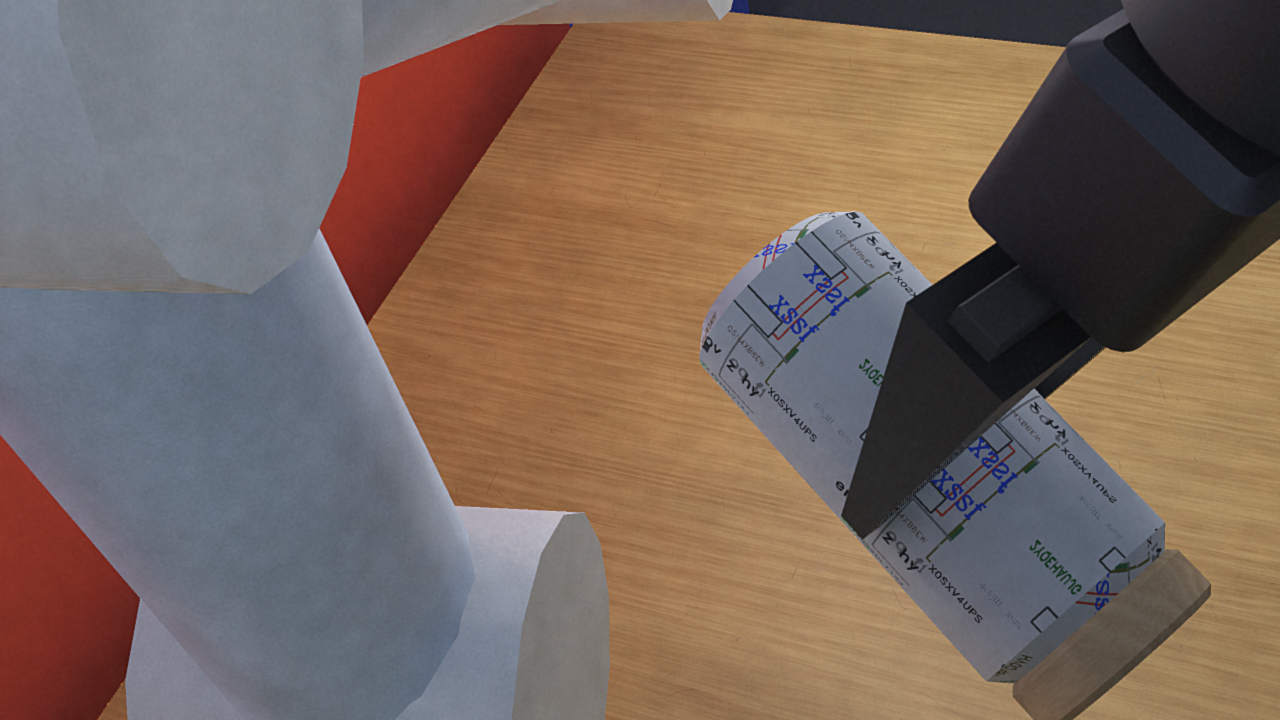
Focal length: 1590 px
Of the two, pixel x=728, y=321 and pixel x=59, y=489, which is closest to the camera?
pixel x=59, y=489

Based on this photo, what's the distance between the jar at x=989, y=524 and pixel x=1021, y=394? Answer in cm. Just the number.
7.2

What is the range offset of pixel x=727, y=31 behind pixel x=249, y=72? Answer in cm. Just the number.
71.9

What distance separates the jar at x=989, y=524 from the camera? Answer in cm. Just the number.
38.3

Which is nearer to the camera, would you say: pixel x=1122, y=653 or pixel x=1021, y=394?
pixel x=1021, y=394

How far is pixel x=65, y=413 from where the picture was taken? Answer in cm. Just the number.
31.2

